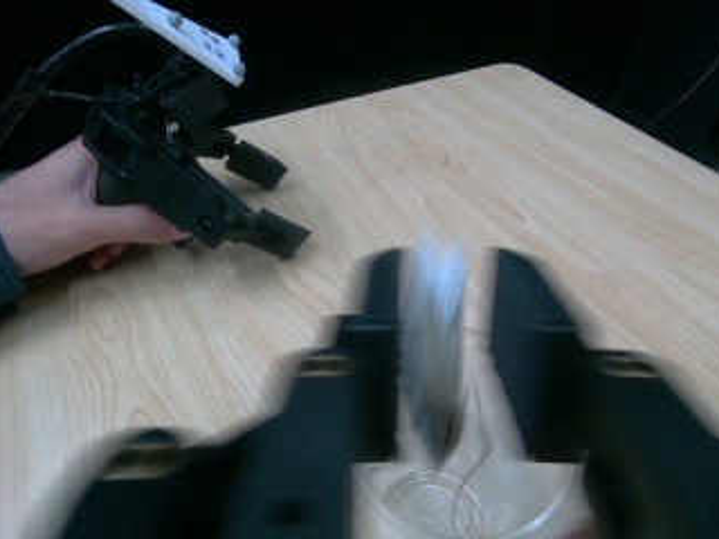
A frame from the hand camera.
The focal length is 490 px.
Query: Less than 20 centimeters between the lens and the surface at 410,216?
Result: no
